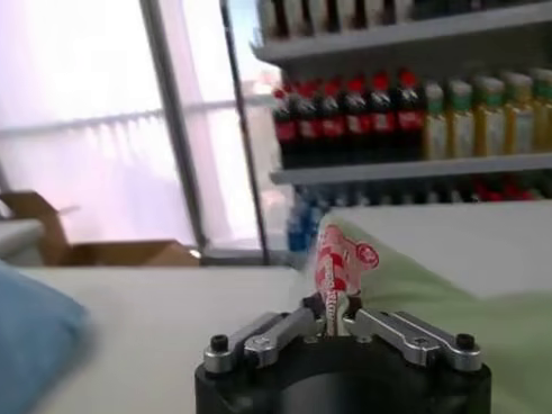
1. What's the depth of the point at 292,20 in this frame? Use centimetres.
102
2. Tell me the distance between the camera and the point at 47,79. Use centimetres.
202
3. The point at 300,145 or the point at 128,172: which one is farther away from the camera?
point at 128,172
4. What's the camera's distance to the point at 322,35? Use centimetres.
100
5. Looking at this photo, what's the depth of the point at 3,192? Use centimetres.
223
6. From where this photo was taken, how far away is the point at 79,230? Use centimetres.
229
